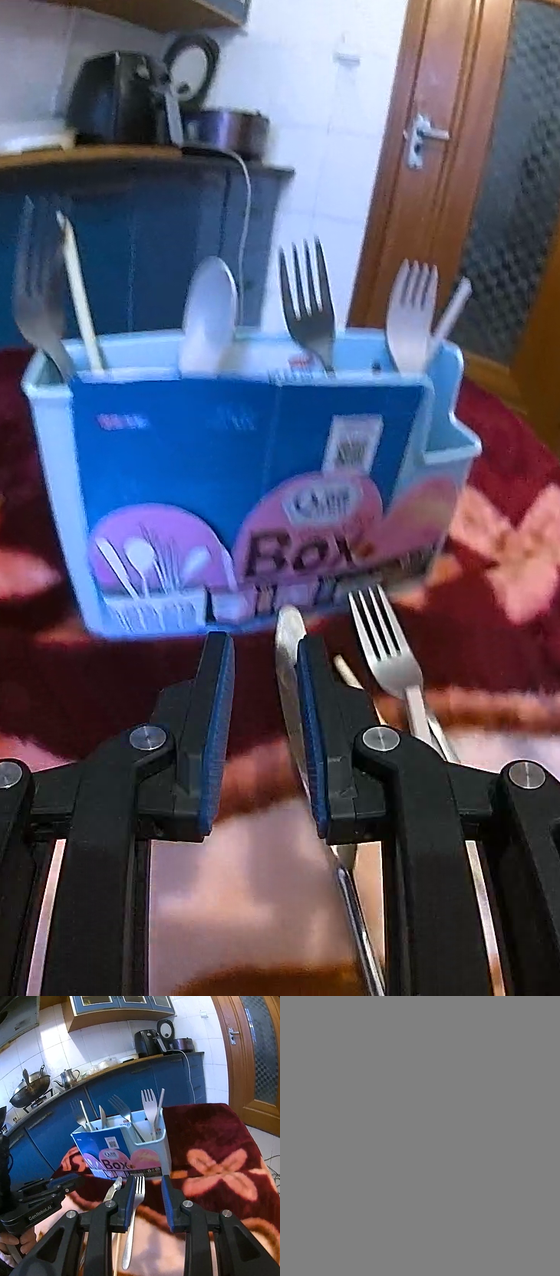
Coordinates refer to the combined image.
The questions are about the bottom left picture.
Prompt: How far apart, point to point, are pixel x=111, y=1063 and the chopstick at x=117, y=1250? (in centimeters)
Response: 111.5

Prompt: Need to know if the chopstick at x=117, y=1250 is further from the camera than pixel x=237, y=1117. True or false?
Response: false

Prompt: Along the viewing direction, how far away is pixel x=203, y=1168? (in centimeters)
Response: 24.7

